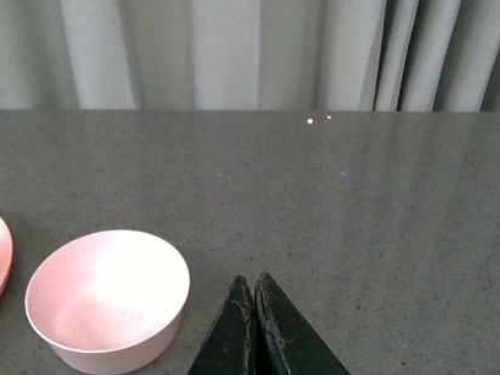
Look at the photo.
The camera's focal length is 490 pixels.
Operator: What gripper opening do I need for the bowl at [106, 298]? Round it. Spell it out.
Robot: Twelve centimetres
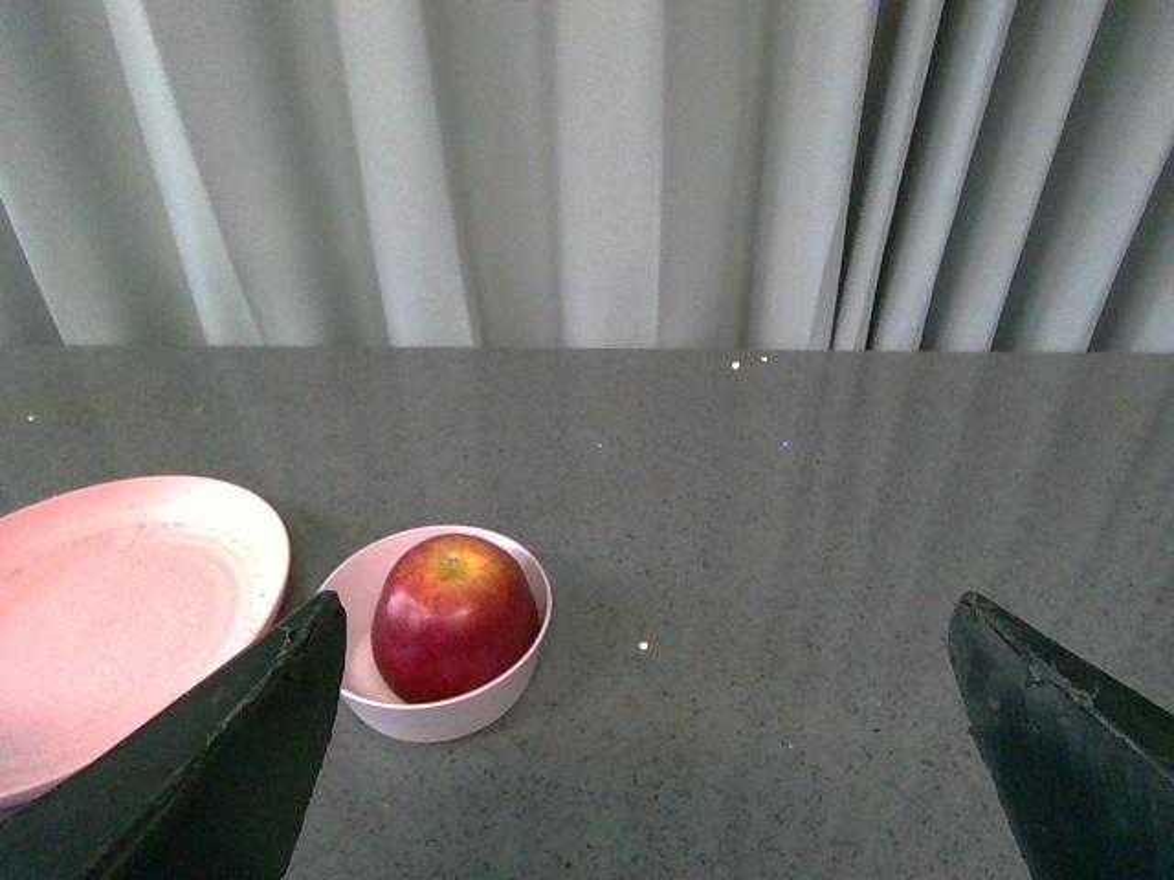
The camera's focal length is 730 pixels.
Operator: What gripper opening do I need for the apple at [454, 622]? Round it. Spell it out.
Robot: Eight centimetres
